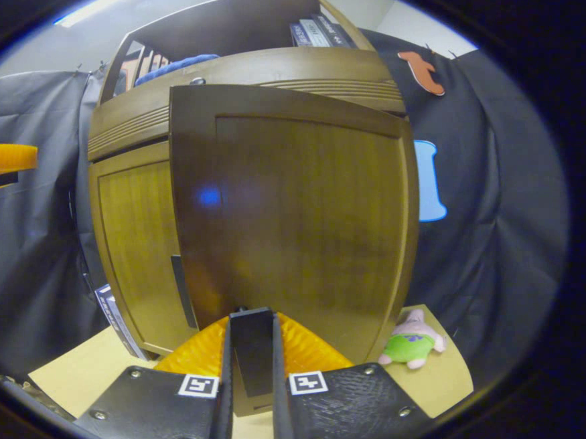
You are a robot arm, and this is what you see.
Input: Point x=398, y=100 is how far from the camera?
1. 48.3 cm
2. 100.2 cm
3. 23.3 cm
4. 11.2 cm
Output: 3
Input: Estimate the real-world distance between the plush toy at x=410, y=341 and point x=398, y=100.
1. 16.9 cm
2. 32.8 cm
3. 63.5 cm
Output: 3
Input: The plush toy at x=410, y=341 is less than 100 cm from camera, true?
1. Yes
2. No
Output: 1
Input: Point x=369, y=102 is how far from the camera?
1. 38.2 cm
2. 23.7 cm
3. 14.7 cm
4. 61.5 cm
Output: 2
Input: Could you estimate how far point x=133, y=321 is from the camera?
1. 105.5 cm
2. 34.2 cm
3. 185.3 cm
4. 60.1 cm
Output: 2
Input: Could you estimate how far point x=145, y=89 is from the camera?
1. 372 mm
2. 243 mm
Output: 2
